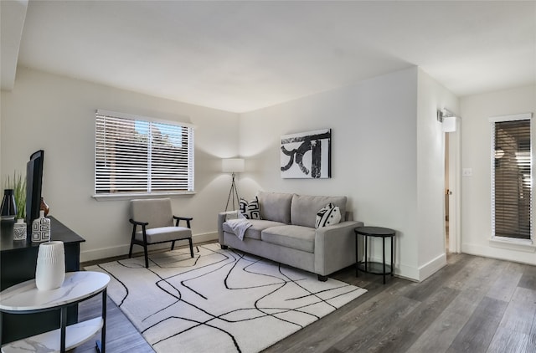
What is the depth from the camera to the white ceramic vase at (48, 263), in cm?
151.1
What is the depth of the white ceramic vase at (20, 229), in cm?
177.1
